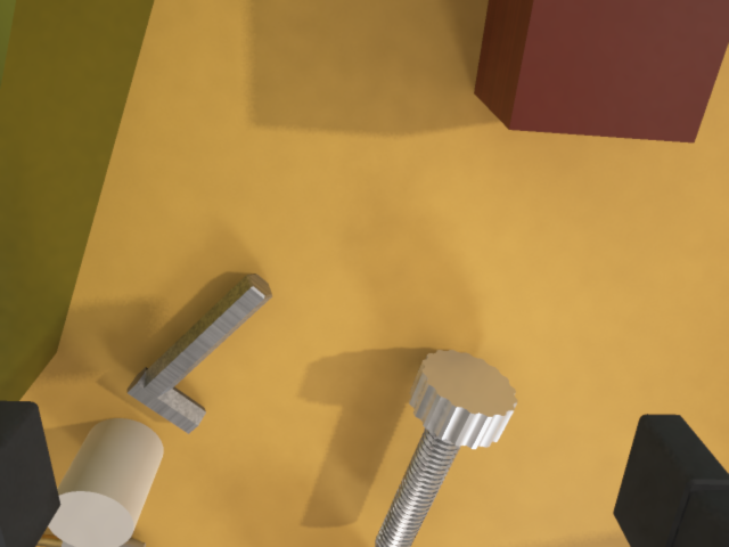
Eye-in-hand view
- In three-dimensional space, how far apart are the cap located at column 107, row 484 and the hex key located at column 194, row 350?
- 45 millimeters
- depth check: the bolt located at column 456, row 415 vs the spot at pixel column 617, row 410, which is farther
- the spot at pixel column 617, row 410
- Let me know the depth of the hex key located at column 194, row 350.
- 165 millimeters
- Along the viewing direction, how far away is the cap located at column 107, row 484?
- 165 millimeters
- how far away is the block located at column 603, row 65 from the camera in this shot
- 104 millimeters
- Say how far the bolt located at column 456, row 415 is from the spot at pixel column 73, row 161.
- 110 millimeters
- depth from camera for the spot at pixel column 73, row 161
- 121 millimeters
